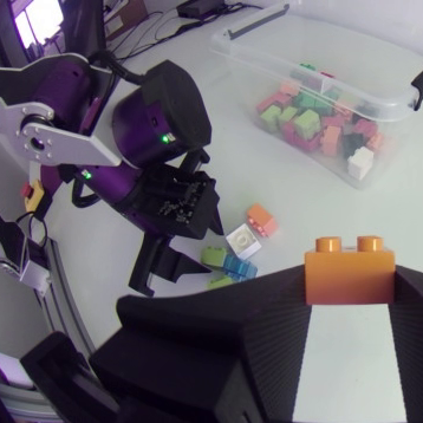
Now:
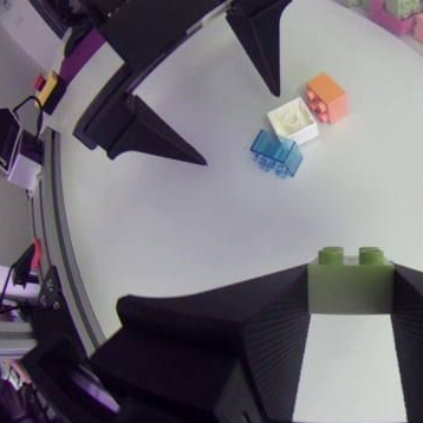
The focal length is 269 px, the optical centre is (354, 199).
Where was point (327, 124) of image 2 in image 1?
[266, 237]
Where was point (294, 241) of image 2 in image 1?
hidden
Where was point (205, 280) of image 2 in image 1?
hidden
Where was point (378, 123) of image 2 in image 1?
[300, 231]
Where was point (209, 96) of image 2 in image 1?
hidden
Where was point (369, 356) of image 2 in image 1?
[323, 385]
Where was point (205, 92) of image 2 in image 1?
hidden
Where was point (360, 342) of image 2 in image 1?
[315, 376]
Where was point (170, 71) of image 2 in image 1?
hidden
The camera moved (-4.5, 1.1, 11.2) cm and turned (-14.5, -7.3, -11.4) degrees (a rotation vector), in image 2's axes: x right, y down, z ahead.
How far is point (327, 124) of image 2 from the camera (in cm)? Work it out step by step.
Match in image 1: (266, 237)
Lens distortion: too large to triangulate
Depth ~ 22.7 cm
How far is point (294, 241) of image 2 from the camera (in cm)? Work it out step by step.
Match in image 1: hidden, so can't triangulate
Depth ~ 20.2 cm
